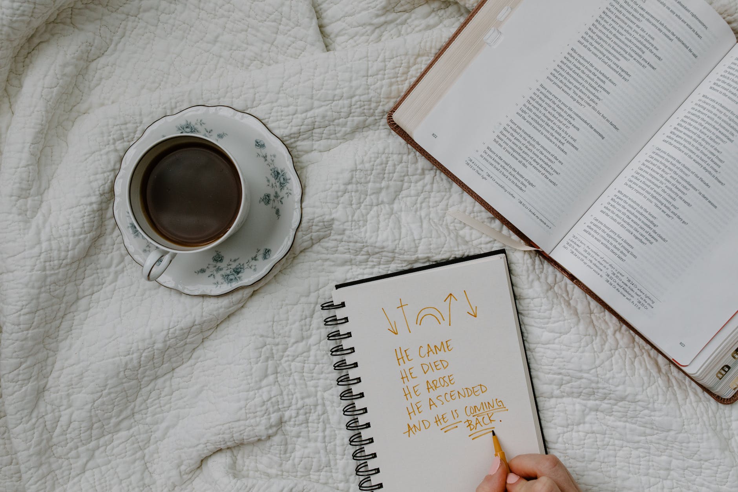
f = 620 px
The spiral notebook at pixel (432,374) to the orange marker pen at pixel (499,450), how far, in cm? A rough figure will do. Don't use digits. eight centimetres
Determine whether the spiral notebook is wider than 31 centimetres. no
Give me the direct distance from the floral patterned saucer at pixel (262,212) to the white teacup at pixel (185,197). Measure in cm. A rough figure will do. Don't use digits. six centimetres
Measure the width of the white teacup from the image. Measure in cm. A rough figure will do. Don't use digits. nine centimetres
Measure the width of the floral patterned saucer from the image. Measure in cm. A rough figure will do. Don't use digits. fifteen centimetres
